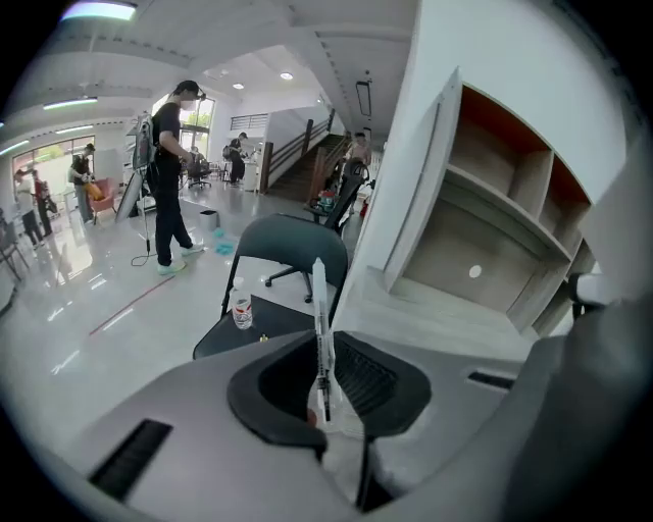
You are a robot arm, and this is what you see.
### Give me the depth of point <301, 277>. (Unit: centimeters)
148.0 cm.

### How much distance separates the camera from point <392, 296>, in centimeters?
38.5 cm.

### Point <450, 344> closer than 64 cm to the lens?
Yes.

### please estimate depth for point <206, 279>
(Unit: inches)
46.9 in.

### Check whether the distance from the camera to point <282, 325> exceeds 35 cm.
Yes.

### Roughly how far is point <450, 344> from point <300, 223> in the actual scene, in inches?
22.3 in.

